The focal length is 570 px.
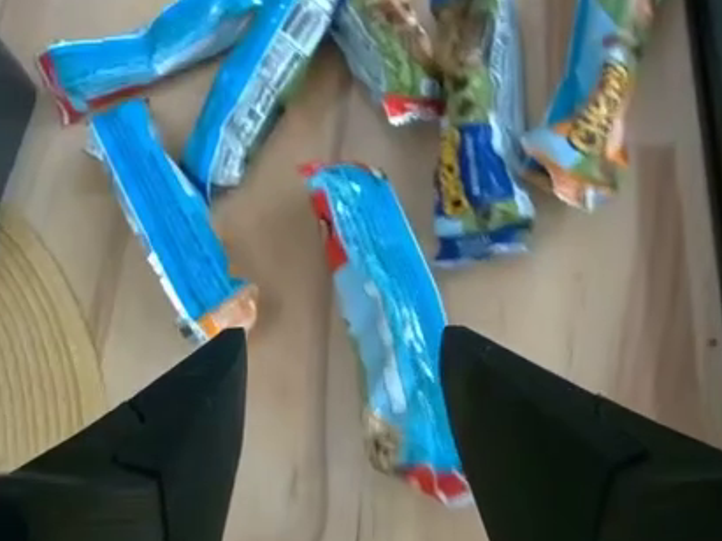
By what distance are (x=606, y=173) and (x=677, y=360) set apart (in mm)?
66

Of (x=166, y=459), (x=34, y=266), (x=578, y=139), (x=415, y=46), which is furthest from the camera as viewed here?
(x=34, y=266)

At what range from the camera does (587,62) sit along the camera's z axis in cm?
21.5

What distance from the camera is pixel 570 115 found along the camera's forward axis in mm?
209

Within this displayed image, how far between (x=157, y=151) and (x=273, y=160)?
0.05 metres

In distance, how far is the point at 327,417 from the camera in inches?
8.24

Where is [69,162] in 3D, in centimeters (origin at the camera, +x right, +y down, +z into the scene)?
(-14.4, -5.3, 26.7)

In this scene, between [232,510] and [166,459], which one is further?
[232,510]

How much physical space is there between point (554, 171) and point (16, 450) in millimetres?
233

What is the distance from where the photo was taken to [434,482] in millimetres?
177

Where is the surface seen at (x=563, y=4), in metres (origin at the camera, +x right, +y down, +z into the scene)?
(0.085, -0.113, 0.251)

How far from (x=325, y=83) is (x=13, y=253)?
16.6 cm

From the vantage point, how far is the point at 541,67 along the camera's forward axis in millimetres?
240

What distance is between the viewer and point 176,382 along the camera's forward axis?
78 millimetres

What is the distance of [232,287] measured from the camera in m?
0.21

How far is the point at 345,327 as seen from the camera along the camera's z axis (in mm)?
219

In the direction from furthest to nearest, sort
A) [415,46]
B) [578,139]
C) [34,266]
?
[34,266]
[415,46]
[578,139]

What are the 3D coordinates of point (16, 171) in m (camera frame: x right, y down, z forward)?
(-0.174, -0.050, 0.270)

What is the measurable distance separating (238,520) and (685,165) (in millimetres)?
207

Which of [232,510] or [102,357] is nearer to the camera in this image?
[232,510]

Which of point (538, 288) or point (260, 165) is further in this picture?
point (260, 165)

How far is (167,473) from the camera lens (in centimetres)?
5.8
